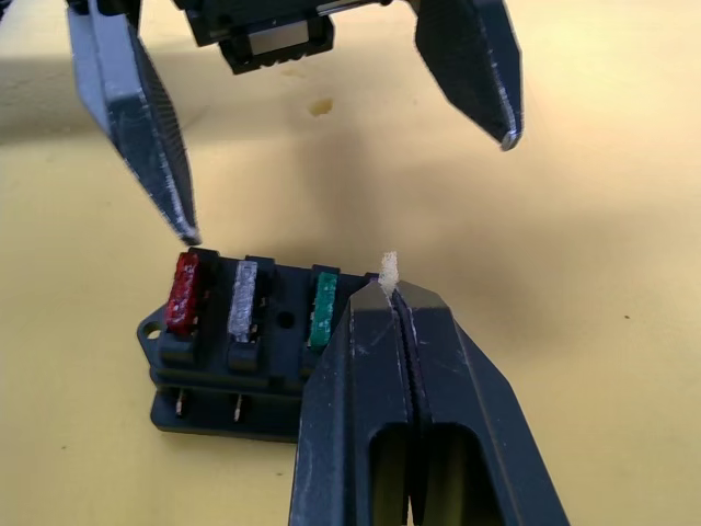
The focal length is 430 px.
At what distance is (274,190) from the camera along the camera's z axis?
172mm

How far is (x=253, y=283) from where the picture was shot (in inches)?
4.56

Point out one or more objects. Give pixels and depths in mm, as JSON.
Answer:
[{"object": "red fuse", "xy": [184, 294], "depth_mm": 110}]

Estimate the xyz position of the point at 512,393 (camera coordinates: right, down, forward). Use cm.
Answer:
(2.5, 2.1, 6.6)

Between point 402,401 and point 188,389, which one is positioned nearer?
point 402,401

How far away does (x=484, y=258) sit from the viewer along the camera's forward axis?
0.499ft

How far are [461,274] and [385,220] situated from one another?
0.035 metres

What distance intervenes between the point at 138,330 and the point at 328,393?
0.260 feet

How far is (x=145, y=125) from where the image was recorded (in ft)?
0.312

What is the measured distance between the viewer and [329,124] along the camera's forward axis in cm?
19.0

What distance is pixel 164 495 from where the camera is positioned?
0.113 metres

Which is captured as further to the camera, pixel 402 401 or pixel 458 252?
pixel 458 252

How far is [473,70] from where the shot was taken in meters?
0.110

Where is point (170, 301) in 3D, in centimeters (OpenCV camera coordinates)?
(-4.6, 1.0, 11.0)

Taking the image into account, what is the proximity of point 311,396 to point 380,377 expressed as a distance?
11 mm

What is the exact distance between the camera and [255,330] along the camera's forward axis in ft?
0.373

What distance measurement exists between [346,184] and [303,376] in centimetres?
8.6

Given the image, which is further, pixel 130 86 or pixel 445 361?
pixel 130 86
